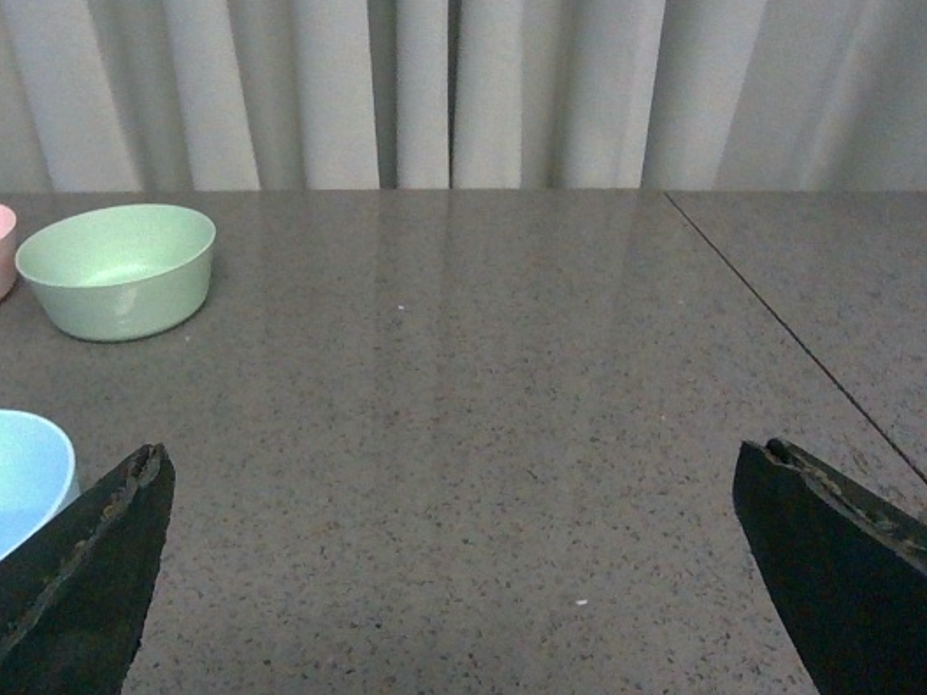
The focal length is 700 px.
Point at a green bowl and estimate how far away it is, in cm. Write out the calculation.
Pixel: (134, 288)
Endpoints: (34, 290), (211, 255)
Span in pixels = √((211 − 34)² + (290 − 255)²) = 180 px
Real span ≈ 10.0 cm
Depth = focal length × real span ÷ span in pixels = 700 × 10.0 ÷ 180 = 38.9 cm
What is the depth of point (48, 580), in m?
0.070
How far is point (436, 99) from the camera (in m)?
0.595
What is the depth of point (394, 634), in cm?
24.5
